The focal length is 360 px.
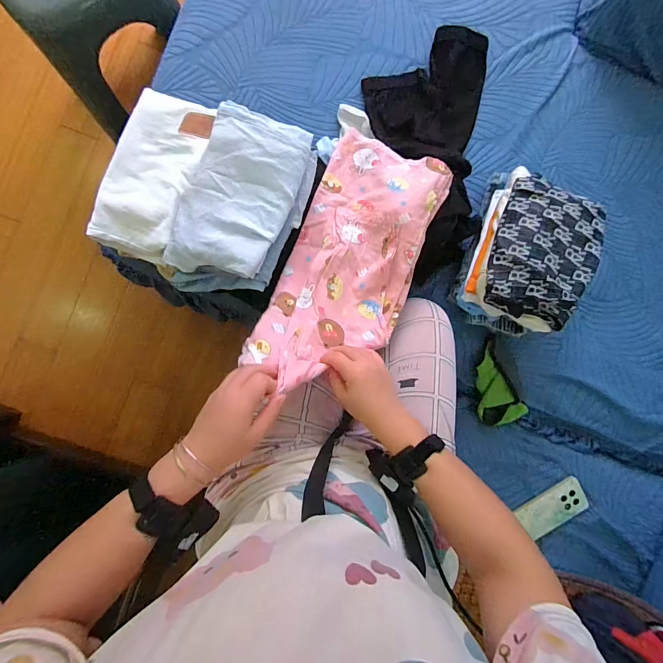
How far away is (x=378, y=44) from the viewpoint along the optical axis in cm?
75.0

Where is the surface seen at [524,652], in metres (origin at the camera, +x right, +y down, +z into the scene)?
(0.147, 0.244, 0.273)

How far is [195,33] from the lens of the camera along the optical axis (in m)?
0.72

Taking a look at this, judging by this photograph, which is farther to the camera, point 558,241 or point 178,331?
point 178,331

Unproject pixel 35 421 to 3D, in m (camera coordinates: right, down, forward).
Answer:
(-0.938, 0.286, 1.140)

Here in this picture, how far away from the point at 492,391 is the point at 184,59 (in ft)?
2.97

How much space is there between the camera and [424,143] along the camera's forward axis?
735 millimetres

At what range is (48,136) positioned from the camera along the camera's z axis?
1110 mm

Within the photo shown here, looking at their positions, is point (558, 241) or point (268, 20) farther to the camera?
point (268, 20)

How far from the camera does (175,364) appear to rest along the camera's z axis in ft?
3.83

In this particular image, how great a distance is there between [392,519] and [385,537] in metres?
0.04

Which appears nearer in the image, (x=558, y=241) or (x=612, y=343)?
(x=558, y=241)

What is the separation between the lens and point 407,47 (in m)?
0.75

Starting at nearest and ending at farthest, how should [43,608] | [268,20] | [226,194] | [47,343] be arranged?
[43,608]
[226,194]
[268,20]
[47,343]

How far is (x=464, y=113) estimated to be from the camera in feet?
2.46

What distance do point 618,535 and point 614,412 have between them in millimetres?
260

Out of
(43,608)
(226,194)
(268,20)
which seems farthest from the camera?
(268,20)

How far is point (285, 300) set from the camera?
0.57 meters

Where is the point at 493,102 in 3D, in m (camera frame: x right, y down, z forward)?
(0.344, -0.487, 0.765)

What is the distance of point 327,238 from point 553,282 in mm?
366

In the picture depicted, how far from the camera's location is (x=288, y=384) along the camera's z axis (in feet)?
1.49

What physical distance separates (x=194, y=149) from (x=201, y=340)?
698 mm

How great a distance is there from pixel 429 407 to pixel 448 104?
0.62 metres
